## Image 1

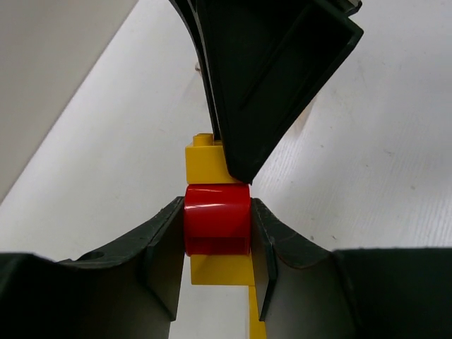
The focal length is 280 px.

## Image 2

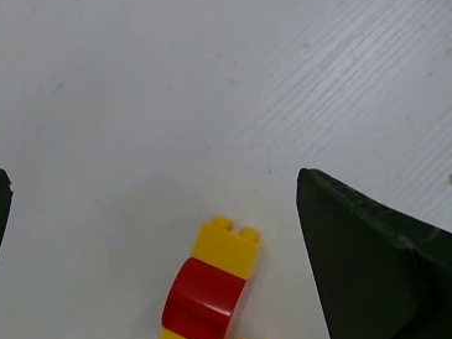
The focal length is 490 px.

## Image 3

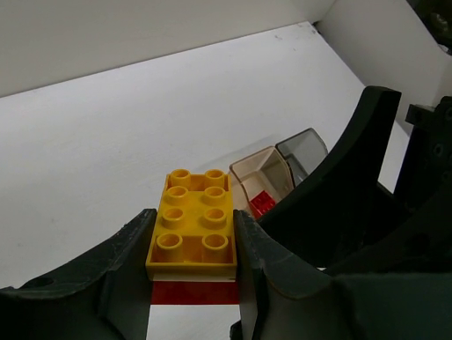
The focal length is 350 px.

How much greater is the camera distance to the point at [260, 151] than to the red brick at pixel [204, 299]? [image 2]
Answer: 5.6 cm
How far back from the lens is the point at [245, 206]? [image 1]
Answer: 12.9 cm
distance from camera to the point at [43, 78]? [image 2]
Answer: 32.7 cm
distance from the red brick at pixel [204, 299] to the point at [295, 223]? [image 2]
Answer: 7.7 cm
